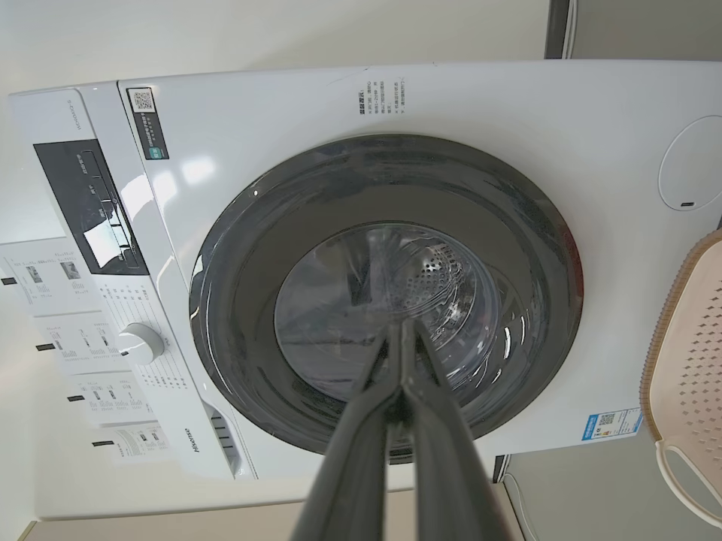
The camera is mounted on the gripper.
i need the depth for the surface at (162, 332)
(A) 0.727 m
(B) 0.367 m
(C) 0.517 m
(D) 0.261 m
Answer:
(C)
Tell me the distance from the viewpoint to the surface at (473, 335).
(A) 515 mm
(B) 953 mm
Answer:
(A)
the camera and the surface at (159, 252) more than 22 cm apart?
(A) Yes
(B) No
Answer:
(A)
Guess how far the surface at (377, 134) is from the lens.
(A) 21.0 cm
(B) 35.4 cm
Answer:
(B)
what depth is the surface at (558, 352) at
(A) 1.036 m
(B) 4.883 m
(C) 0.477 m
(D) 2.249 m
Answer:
(C)
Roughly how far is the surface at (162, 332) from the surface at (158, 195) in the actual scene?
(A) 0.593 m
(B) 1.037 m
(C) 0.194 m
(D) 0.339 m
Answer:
(C)
